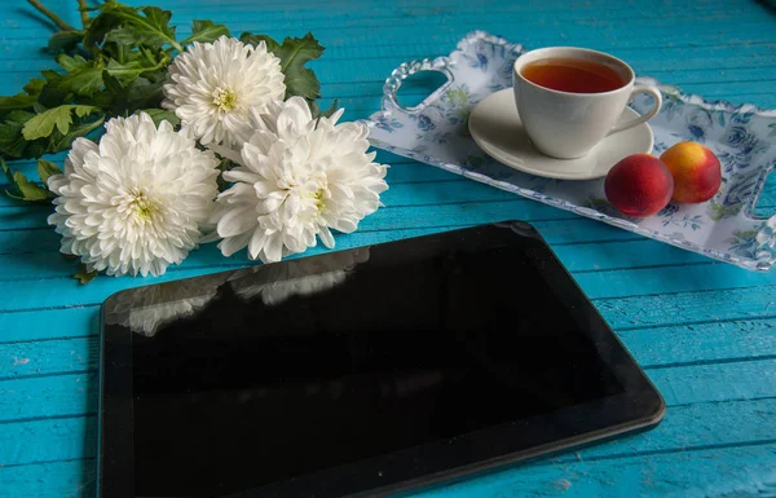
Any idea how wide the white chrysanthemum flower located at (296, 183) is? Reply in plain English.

The white chrysanthemum flower located at (296, 183) has a width of 126 mm.

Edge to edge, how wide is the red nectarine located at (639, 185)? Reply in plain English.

Measured across, the red nectarine located at (639, 185) comes to 49 mm.

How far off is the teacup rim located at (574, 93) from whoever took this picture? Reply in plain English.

From the lens, the teacup rim located at (574, 93) is about 787 mm away.

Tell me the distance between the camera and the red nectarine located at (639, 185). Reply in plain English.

The camera sees the red nectarine located at (639, 185) at a depth of 761 mm.

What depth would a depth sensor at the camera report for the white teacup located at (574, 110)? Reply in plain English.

The estimated depth of the white teacup located at (574, 110) from the camera is 792 mm.

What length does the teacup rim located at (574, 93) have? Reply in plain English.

The length of the teacup rim located at (574, 93) is about 95 mm.

